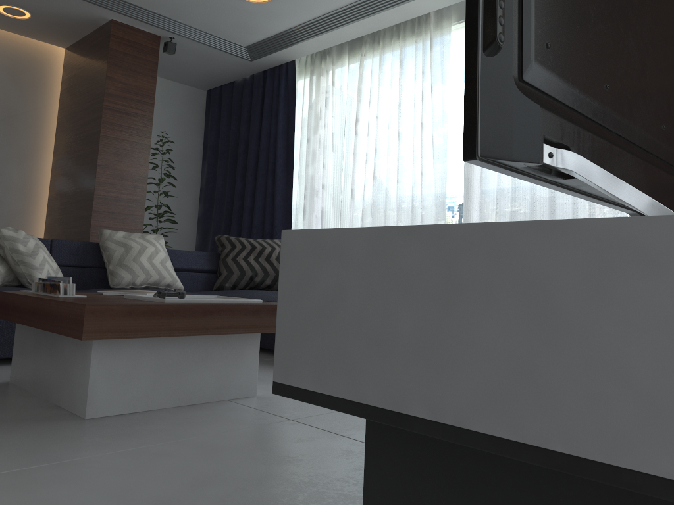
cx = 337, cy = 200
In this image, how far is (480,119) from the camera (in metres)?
0.68

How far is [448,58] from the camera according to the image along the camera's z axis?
178 inches

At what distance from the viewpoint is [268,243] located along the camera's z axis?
4518 millimetres

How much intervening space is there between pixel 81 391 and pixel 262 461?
69 cm

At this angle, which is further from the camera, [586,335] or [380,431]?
[380,431]

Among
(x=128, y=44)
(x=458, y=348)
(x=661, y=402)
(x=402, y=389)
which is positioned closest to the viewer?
(x=661, y=402)

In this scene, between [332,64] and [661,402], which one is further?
[332,64]

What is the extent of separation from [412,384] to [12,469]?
1.12 metres

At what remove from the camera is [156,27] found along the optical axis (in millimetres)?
5099

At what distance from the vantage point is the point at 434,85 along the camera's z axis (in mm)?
4564

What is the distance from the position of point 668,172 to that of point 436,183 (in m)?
3.35

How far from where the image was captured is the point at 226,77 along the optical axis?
249 inches

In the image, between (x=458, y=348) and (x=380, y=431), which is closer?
(x=458, y=348)

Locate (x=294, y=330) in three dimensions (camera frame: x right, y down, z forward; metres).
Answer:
(-0.05, 0.16, 0.70)

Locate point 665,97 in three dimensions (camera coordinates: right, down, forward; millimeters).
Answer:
(627, -197, 1108)

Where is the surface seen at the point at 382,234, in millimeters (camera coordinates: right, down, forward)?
(48, 36, 622)

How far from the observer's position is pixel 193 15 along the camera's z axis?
15.8 feet

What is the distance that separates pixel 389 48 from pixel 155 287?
2.77 m

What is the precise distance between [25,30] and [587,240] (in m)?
5.91

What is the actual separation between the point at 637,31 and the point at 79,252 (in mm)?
3501

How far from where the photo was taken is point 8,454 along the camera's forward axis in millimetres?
1373

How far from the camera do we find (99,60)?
198 inches

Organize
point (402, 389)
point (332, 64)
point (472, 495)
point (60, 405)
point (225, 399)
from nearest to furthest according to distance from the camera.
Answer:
point (402, 389)
point (472, 495)
point (60, 405)
point (225, 399)
point (332, 64)
